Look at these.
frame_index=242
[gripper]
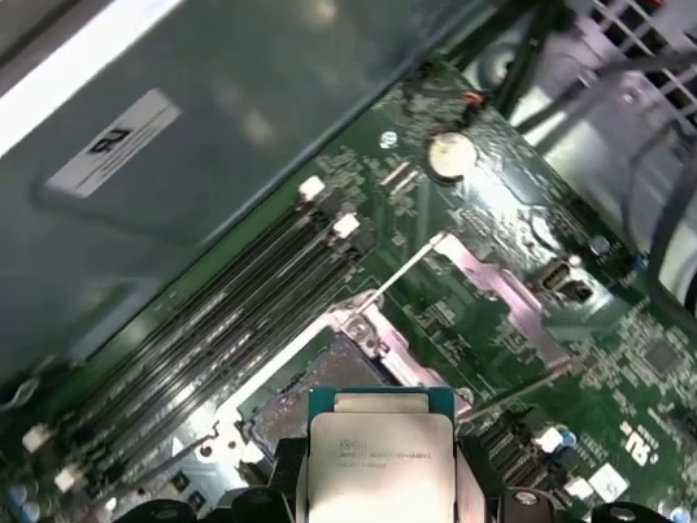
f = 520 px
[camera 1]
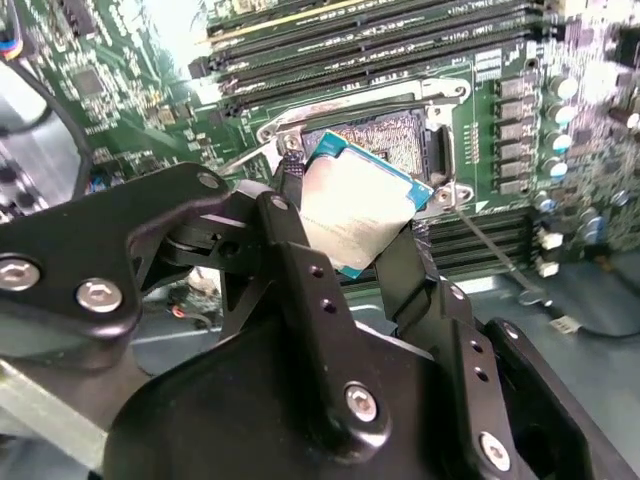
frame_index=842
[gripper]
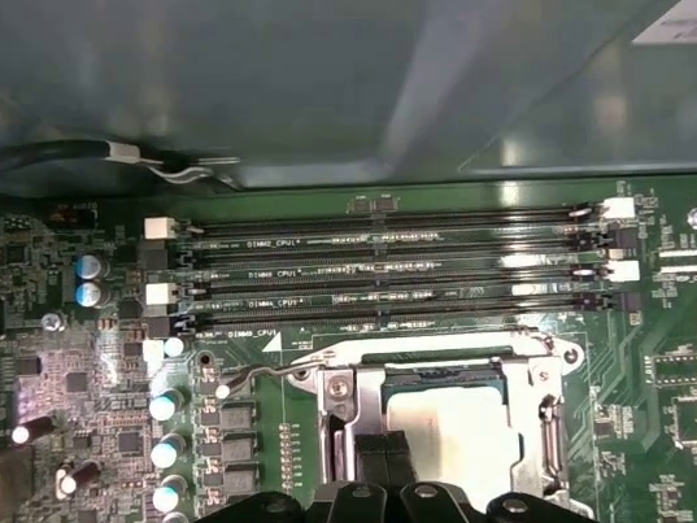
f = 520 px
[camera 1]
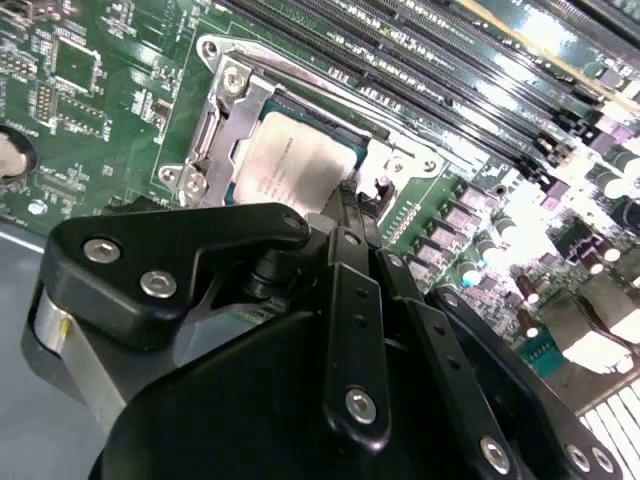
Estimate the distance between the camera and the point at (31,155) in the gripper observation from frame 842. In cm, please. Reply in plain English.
Maybe 11.6cm.
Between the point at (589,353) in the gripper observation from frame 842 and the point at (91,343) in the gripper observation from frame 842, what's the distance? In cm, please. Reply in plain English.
They're about 17.2cm apart.
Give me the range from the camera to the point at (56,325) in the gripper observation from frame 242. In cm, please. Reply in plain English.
The camera is 17.4cm from the point at (56,325) in the gripper observation from frame 242.
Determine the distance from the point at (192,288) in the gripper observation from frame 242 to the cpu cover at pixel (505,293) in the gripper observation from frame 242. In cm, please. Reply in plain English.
Looks like 13.3cm.
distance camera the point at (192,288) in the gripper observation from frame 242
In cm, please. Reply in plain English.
About 22.0cm from the camera.
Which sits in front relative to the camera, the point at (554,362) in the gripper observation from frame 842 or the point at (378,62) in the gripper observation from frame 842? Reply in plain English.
That's the point at (378,62) in the gripper observation from frame 842.
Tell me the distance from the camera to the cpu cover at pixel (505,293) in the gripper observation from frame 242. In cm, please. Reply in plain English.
It's 21.8cm away.
